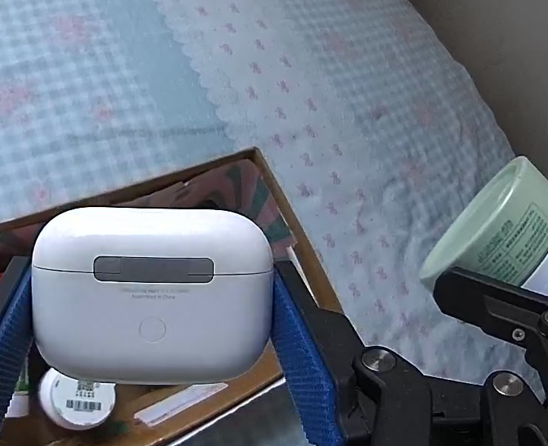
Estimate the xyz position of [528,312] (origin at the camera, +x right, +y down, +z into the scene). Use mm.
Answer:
(90, 33, 144)

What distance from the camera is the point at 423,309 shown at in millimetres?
536

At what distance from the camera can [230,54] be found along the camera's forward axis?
20.15 inches

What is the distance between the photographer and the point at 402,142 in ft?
1.994

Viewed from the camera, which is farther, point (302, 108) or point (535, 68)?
point (535, 68)

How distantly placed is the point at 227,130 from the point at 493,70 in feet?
2.198

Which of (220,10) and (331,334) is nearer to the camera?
(331,334)

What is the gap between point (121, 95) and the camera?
0.429 metres

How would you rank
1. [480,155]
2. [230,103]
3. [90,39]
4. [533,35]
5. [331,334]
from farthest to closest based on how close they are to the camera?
[533,35], [480,155], [230,103], [90,39], [331,334]

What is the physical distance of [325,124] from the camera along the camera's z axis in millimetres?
551

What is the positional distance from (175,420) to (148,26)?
40.3 centimetres

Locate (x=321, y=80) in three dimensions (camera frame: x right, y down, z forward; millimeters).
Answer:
(65, -177, 571)

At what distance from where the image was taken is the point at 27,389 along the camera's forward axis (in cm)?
28.3

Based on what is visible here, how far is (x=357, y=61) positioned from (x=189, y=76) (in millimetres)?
262

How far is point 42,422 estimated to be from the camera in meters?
0.310

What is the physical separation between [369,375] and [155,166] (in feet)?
1.247

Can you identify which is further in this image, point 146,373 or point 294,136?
point 294,136

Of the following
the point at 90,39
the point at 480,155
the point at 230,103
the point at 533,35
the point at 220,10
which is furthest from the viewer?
the point at 533,35

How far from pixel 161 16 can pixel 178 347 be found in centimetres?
47.6

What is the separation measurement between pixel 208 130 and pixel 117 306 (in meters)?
0.389

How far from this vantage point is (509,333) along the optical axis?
14.5cm

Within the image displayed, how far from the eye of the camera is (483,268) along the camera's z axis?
0.160 meters

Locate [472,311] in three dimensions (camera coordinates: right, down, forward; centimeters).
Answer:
(7.4, 3.4, 15.9)
